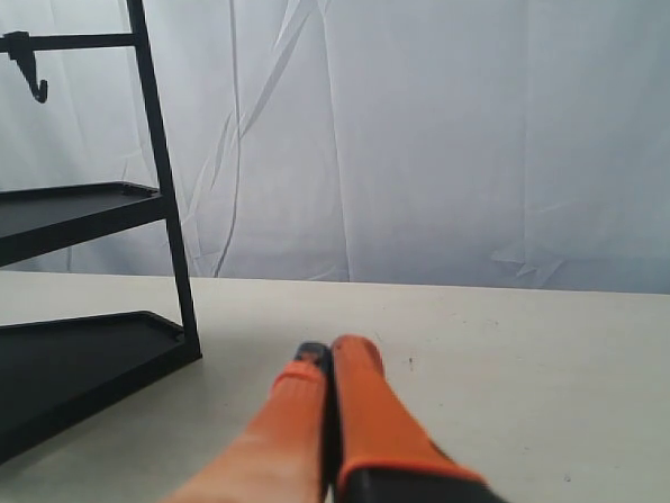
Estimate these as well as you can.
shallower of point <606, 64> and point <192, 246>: Point <606, 64>.
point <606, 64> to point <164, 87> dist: 53.1 cm.
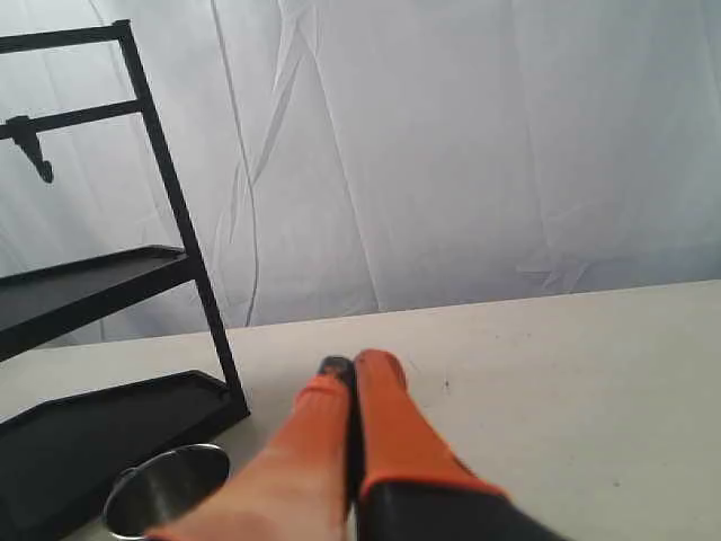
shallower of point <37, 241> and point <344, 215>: Point <344, 215>.
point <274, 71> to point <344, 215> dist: 19.7 cm.
